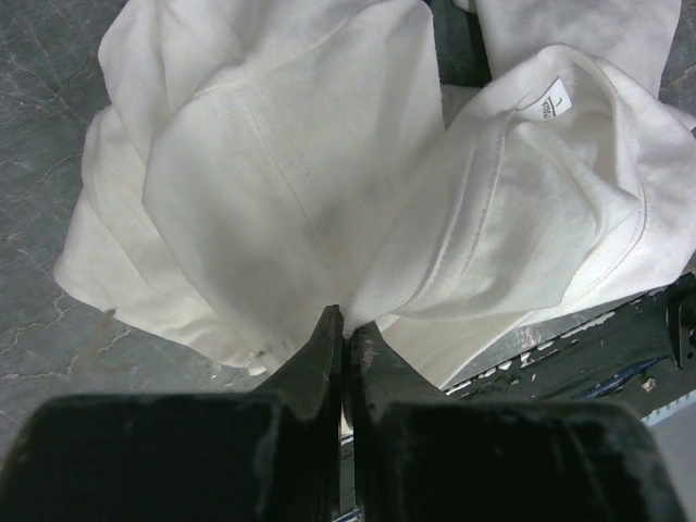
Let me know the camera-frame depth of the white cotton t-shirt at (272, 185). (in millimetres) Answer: 155 mm
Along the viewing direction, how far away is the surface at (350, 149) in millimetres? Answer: 157 mm
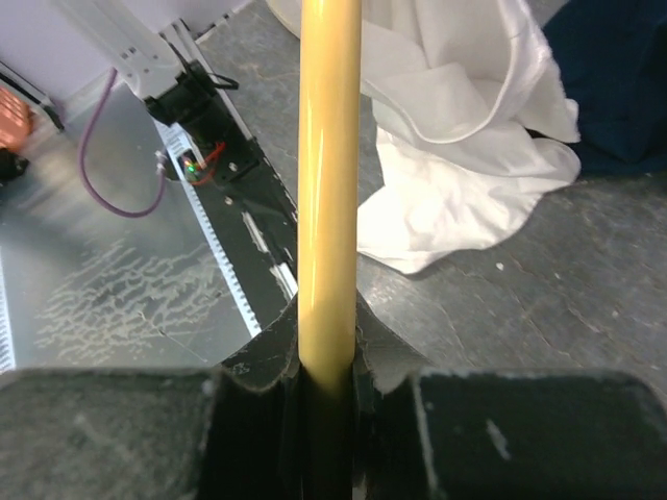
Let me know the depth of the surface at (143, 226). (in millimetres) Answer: 601 mm
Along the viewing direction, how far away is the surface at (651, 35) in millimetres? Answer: 421 mm
